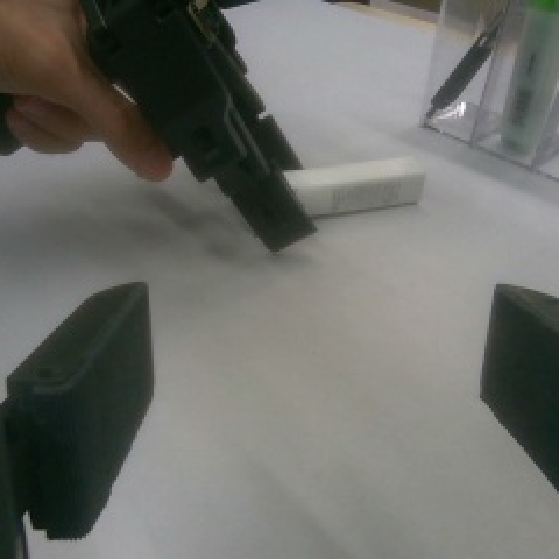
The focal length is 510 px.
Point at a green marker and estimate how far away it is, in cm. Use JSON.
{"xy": [541, 87], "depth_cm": 27.4}
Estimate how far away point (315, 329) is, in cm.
20.7
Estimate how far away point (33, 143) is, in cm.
22.0
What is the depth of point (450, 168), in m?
0.30
